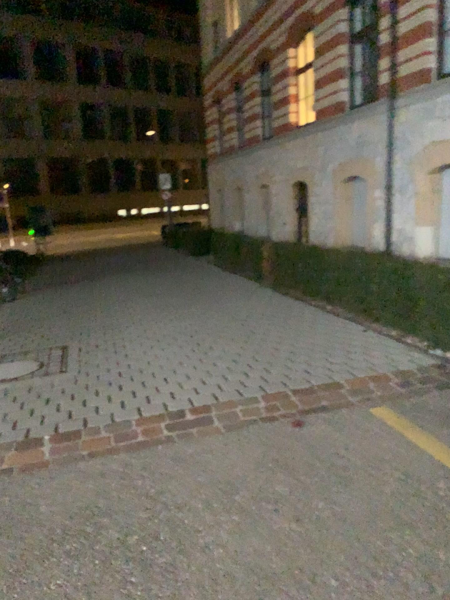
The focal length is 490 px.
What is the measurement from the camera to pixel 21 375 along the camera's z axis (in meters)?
4.73

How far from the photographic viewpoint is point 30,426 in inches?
144

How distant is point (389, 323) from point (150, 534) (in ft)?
11.3

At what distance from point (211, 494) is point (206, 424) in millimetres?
892

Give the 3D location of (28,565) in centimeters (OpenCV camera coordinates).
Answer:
(-88, 123, 221)

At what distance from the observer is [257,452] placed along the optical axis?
3035 millimetres

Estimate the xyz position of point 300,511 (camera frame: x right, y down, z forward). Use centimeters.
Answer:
(38, 108, 243)

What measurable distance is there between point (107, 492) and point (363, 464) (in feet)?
4.77

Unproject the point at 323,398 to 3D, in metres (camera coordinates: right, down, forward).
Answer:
(0.76, 0.80, 3.72)

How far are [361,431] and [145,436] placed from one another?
145cm

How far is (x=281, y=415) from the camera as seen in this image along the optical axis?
3539 millimetres

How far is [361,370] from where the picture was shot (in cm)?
416

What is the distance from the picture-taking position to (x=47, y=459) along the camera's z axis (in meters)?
3.17

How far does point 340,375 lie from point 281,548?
2105 mm

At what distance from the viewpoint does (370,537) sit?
2.21m

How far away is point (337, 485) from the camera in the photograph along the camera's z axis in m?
2.62

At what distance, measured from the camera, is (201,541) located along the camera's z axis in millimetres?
2264
